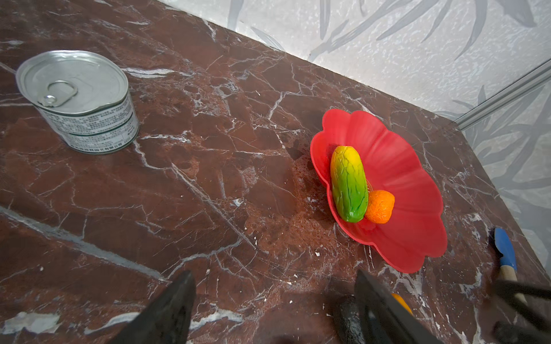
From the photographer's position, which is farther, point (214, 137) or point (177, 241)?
point (214, 137)

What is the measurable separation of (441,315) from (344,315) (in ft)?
0.645

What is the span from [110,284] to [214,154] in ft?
0.532

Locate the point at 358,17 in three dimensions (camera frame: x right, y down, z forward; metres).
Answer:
(0.188, -0.323, 0.434)

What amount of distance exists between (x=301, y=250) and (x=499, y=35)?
691 mm

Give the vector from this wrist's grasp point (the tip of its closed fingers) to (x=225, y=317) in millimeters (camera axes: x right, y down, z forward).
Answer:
(-48, 85, 98)

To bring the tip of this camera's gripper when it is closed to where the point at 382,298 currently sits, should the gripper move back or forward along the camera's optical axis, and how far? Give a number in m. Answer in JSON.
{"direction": "back", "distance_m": 0.021}

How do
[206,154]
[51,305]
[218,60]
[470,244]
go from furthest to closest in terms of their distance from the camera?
1. [470,244]
2. [218,60]
3. [206,154]
4. [51,305]

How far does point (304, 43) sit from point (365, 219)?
0.408 m

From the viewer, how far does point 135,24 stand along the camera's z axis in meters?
0.320

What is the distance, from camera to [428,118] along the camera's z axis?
59.4 cm

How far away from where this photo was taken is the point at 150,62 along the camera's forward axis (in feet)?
0.972

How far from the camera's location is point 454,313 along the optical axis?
29.9 centimetres

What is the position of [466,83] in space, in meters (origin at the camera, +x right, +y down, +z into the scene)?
(0.573, -0.245, 0.578)

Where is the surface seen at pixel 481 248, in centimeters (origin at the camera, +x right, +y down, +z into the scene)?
(43.2, 15.0, 40.2)

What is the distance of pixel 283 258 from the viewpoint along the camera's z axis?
23.9 cm

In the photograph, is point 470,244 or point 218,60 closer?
point 218,60

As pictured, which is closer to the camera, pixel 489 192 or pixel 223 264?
pixel 223 264

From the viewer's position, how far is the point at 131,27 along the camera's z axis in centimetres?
31.3

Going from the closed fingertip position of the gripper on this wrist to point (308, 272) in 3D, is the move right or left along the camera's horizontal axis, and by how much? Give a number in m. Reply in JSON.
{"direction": "right", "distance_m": 0.043}

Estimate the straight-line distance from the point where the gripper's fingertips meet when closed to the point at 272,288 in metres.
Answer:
0.145

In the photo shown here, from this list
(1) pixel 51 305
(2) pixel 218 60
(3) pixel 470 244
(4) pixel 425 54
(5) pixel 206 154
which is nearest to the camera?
(1) pixel 51 305

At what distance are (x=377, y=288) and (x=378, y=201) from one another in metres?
0.235

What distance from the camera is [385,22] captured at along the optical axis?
1.452 ft

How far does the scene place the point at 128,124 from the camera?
0.212 metres

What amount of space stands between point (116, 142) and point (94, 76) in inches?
2.45

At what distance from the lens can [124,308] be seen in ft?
0.552
